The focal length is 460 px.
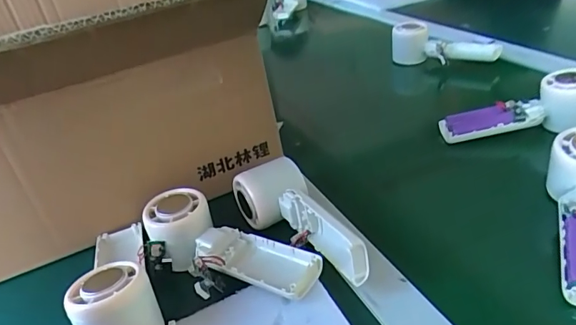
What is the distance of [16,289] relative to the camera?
43.9cm

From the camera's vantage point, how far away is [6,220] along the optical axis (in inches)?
15.77

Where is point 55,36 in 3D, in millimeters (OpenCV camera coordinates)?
(-147, -79, 291)

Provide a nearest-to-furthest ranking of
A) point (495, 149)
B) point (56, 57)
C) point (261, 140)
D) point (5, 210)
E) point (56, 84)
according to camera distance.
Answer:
point (56, 57), point (56, 84), point (5, 210), point (261, 140), point (495, 149)

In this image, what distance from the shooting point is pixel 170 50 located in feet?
1.271

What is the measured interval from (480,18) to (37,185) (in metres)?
1.025

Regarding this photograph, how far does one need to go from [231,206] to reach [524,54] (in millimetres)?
512

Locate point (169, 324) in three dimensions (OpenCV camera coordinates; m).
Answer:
(-0.089, 0.121, 0.345)

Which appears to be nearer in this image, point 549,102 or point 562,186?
point 562,186

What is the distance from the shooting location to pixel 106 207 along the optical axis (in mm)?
438

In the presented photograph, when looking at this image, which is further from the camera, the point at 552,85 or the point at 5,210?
the point at 552,85

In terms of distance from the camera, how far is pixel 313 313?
331 mm

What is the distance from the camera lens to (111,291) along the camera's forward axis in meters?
0.313

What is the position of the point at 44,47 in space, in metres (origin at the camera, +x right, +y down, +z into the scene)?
(-0.158, -0.075, 0.300)

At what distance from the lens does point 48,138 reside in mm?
381

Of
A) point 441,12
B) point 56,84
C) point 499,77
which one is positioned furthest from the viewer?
point 441,12

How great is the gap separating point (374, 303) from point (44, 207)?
0.297 meters

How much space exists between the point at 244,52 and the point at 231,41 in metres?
0.021

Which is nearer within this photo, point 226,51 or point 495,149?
point 226,51

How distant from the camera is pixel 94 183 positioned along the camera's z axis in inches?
16.54

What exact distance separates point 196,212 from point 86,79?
0.139 m

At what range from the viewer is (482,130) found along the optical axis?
51.8cm

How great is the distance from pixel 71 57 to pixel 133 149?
11.5 cm
